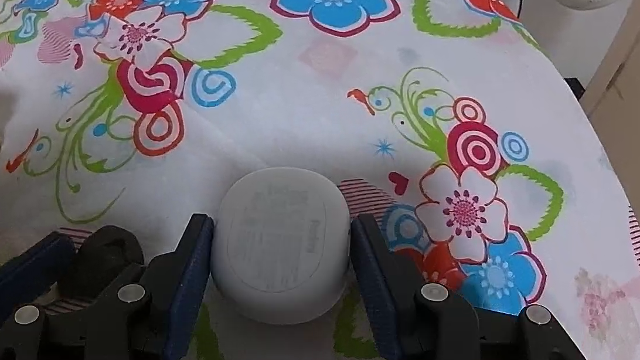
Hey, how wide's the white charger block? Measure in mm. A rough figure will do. ~42 mm
